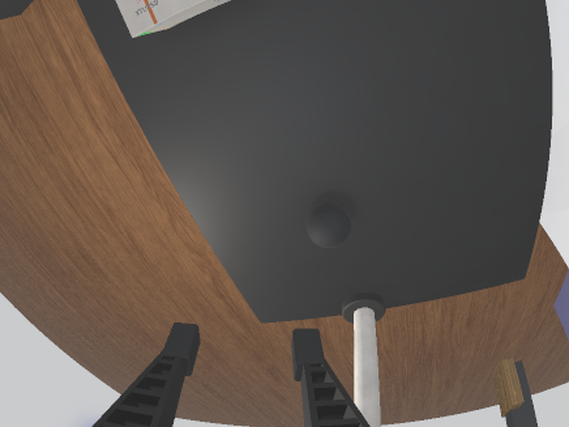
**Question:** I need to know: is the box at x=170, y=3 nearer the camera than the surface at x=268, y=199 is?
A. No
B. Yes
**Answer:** B

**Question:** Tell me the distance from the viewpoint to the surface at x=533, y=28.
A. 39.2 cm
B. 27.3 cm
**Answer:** B

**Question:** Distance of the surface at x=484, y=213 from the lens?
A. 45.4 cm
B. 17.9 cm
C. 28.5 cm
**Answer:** A

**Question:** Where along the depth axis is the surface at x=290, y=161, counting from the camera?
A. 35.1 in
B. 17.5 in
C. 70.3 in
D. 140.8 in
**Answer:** B

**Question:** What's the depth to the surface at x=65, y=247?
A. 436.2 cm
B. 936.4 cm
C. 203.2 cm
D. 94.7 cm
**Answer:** C

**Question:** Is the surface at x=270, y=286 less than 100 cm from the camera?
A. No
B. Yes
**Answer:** B

